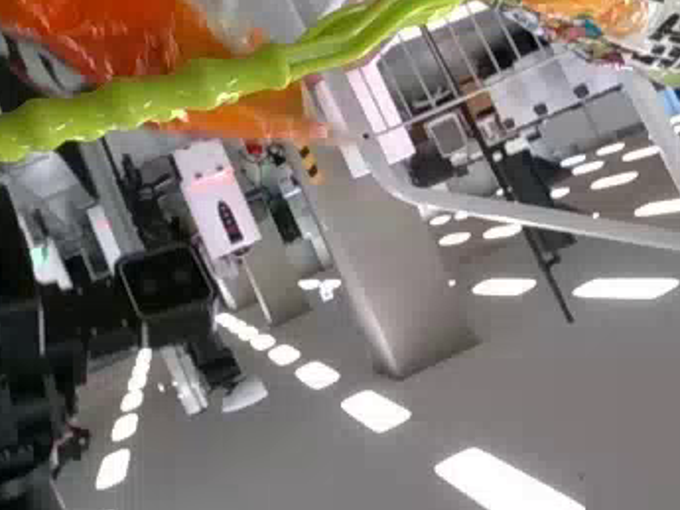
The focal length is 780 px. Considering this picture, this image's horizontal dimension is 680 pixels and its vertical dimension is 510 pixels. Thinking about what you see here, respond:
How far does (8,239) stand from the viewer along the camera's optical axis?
0.310 metres

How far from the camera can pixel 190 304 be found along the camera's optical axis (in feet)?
1.291

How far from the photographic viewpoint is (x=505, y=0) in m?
0.605

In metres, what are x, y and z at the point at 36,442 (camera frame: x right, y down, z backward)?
(-0.159, 0.098, -0.402)

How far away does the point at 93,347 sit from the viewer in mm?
381

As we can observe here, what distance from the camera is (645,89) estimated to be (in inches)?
27.66

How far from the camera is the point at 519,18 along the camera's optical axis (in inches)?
24.59

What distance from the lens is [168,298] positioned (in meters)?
0.393

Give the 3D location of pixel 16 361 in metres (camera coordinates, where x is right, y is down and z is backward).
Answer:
(-0.141, 0.047, -0.331)

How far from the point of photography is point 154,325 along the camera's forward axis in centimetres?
38.5

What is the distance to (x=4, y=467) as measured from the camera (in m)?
0.396
